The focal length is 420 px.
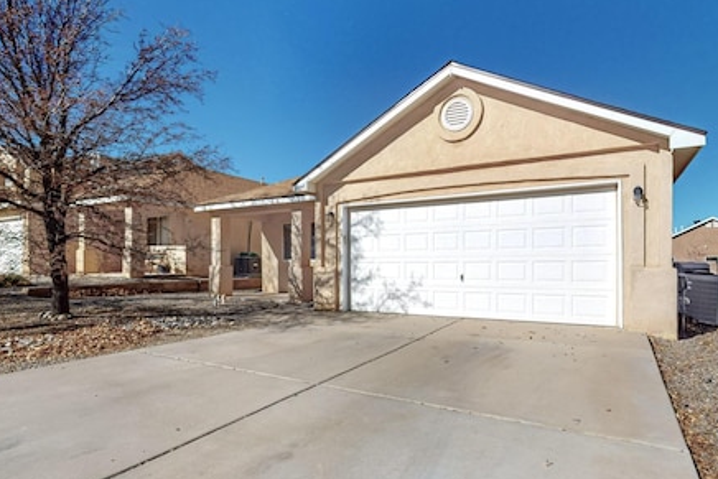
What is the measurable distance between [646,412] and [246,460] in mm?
3318

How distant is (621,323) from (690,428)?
4041mm

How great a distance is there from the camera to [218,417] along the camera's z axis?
3506 millimetres

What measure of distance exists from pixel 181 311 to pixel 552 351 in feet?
26.8

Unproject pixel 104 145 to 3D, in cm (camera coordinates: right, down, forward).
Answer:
(-455, -167, 778)

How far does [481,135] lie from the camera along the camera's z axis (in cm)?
822

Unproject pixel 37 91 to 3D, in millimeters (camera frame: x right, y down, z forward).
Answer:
(-5293, -2429, 7227)

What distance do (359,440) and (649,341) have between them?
540 cm

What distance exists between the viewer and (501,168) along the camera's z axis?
801cm

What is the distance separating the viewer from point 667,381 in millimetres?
4471

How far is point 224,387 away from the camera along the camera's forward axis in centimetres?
430

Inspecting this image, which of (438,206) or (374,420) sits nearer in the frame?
(374,420)

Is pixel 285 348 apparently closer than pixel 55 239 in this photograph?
Yes

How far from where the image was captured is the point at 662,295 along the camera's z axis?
6.48 meters

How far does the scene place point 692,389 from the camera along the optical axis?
4.18 metres

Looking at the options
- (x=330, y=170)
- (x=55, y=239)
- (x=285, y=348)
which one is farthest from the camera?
(x=330, y=170)

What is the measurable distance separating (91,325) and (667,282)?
33.0ft

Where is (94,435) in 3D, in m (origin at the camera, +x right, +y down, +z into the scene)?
(-2.01, 1.50, 3.18)

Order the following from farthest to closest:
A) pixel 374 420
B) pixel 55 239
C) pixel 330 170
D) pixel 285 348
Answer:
pixel 330 170 → pixel 55 239 → pixel 285 348 → pixel 374 420

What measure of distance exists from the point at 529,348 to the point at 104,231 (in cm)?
807

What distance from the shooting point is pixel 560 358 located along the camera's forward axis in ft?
17.1

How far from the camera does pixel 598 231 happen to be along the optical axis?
284 inches

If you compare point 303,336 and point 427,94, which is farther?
point 427,94
